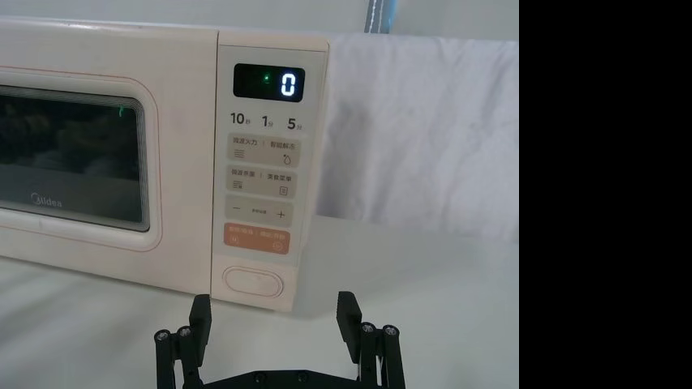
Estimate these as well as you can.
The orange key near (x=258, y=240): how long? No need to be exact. 2 inches
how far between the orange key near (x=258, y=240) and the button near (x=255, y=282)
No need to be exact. 2 inches
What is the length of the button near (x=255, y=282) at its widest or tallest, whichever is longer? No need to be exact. 2 inches
